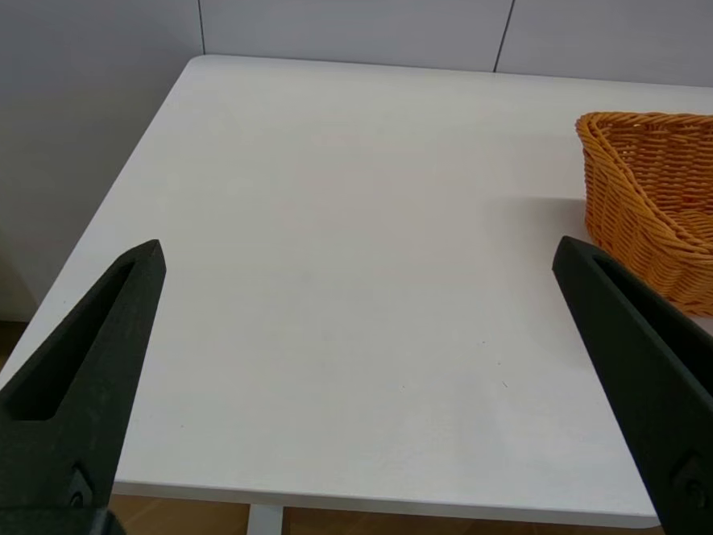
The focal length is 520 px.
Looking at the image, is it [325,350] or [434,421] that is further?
[325,350]

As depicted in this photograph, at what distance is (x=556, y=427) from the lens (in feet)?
1.07

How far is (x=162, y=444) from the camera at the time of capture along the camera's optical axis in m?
0.29

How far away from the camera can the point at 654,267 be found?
1.163 ft

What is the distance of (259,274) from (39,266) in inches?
31.33

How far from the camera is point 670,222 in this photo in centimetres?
33.9

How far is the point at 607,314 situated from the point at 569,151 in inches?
21.85

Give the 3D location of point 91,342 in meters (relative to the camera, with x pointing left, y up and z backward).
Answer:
(0.046, -0.013, -0.087)

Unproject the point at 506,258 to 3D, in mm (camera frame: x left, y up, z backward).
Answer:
(-126, 8, -446)

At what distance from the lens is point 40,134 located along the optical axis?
2.581 ft

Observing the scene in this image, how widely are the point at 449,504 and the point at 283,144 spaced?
393 mm

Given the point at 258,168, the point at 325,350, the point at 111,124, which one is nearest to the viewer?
the point at 325,350

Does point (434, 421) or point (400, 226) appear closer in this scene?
point (434, 421)

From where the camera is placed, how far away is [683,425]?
0.262 ft

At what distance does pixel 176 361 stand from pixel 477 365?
0.661 feet

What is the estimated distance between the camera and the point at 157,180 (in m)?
0.48

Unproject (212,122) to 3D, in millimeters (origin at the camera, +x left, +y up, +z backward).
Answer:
(160, 160, -571)

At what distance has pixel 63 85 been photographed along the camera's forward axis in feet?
2.41

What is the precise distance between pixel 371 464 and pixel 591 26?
68.2 cm

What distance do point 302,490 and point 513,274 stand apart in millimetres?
248

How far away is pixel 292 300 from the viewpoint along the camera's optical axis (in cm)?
38.4

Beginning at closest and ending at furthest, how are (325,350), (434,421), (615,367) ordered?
(615,367)
(434,421)
(325,350)

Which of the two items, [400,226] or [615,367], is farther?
[400,226]
